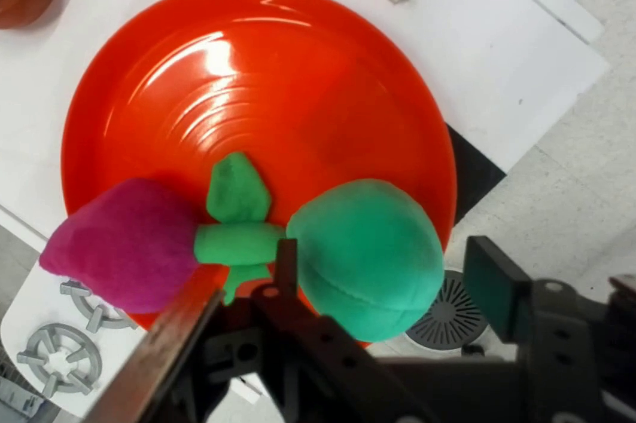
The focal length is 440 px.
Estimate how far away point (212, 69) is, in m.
0.202
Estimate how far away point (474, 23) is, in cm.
18.4
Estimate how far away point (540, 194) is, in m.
0.997
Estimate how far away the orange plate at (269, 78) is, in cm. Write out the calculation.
True size ≈ 16.4 cm
Edges: (74, 96), (446, 127)
Size in the image = √((446 − 74)² + (127 − 96)²) = 373 px
Depth = focal length × true size / size in the image = 440 × 16.4 / 373 = 19.3 cm
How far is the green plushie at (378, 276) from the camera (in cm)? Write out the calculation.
True size ≈ 6.2 cm
Edges: (328, 191), (409, 327)
Size in the image = √((409 − 328)² + (327 − 191)²) = 158 px
Depth = focal length × true size / size in the image = 440 × 6.2 / 158 = 17.3 cm
